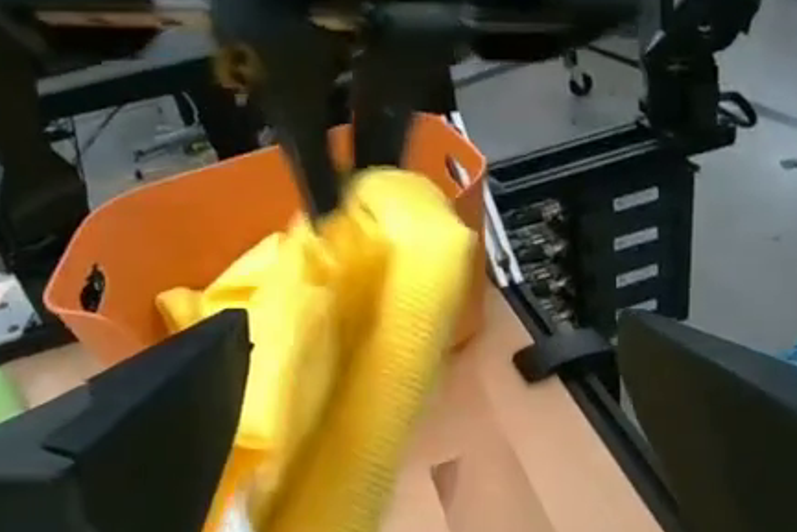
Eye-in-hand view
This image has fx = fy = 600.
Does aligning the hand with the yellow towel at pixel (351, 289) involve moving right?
Nope.
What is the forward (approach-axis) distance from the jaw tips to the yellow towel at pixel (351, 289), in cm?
Depth-wise, along the approach, the yellow towel at pixel (351, 289) lies in front of the fingers by 4.7 cm.
